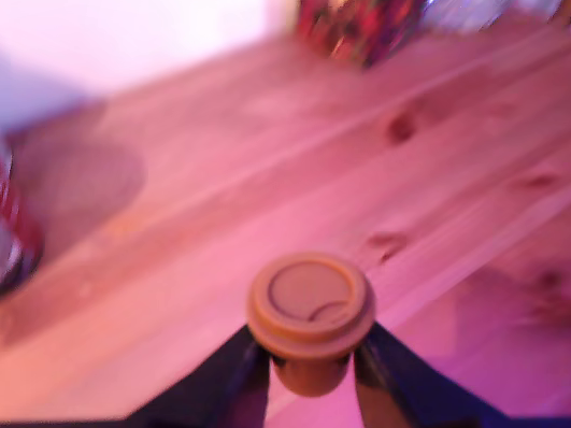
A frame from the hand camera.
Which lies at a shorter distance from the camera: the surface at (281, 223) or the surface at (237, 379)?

surface at (237, 379)

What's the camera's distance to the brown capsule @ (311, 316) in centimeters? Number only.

10.0

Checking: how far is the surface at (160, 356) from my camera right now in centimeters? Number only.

32.4

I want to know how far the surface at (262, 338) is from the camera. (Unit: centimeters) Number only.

10.0

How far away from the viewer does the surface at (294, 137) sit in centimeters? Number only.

46.6

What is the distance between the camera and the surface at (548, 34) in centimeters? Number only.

58.4

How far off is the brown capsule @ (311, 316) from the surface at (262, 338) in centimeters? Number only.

1.1

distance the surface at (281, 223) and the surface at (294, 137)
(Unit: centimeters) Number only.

10.7

